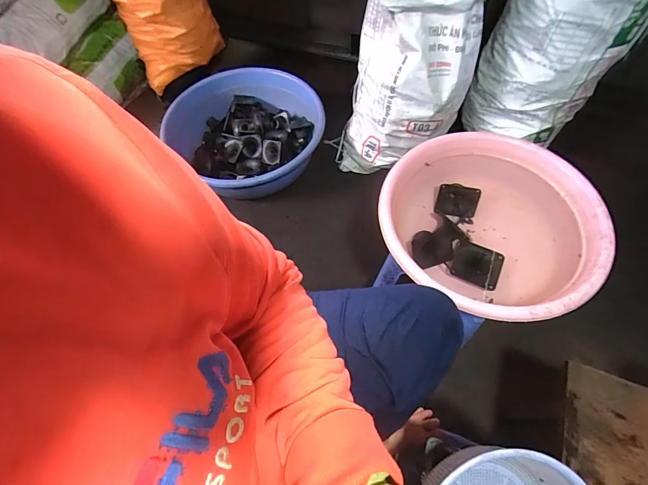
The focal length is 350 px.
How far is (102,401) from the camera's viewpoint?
0.494ft

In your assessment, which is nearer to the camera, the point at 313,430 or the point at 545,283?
the point at 313,430

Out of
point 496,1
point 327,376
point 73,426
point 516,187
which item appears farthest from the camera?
point 496,1

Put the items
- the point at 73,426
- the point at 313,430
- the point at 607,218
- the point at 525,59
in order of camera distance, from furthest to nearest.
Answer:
the point at 525,59, the point at 607,218, the point at 313,430, the point at 73,426

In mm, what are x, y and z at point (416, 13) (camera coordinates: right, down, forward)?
(265, -660, 1012)

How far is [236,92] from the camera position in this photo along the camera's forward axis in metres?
1.647

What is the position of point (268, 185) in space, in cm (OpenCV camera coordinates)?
(-20.3, -21.0, 129.3)

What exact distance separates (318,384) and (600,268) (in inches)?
24.25

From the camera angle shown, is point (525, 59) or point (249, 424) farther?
point (525, 59)

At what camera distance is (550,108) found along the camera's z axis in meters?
1.237

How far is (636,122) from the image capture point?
4.018 feet

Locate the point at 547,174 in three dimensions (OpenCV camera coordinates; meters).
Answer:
(0.476, -0.144, 0.751)

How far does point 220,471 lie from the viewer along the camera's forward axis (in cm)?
19.0

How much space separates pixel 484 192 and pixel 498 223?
3.18 inches

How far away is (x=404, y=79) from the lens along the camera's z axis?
1.125m

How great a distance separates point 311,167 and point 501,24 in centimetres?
87.0

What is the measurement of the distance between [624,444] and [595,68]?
1.085 metres

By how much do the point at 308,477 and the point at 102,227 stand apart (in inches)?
7.39

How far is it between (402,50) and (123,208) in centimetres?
113.2

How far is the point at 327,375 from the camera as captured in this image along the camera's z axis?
0.270 m

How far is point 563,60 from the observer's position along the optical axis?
3.571 ft

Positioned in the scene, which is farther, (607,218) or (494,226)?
(494,226)

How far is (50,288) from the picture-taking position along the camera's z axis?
13.5 centimetres
